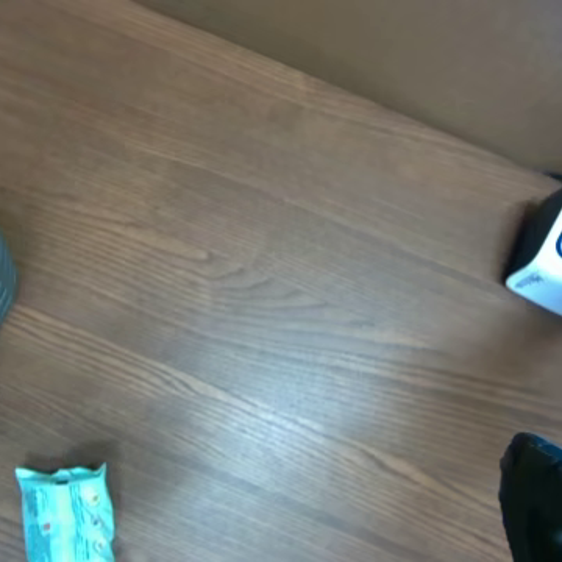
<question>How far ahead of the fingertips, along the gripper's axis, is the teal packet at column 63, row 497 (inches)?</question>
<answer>8.7 inches.</answer>
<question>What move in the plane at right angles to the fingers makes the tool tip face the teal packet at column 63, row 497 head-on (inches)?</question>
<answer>5.3 inches to the left; 10.5 inches down.</answer>
